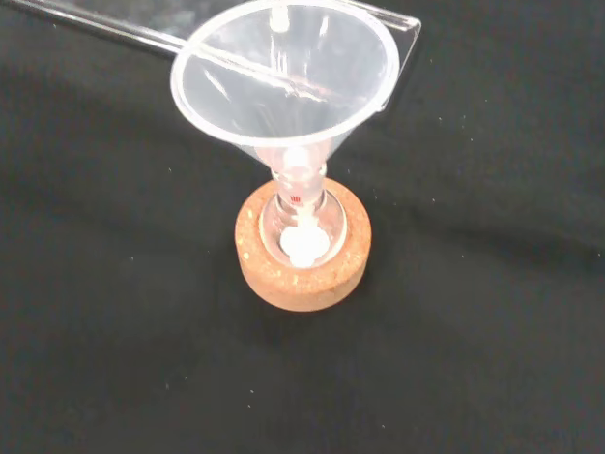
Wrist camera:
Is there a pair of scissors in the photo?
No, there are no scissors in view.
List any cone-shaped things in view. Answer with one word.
Funnel
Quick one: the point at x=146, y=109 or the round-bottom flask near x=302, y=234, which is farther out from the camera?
The farther one is the point at x=146, y=109.
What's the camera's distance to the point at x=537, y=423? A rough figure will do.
0.32 m or so.
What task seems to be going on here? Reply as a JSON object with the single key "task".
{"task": "adding a white solid to a flask through a funnel"}
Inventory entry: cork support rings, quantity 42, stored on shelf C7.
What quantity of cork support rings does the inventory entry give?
42 cork support rings
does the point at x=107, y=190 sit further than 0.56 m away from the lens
No.
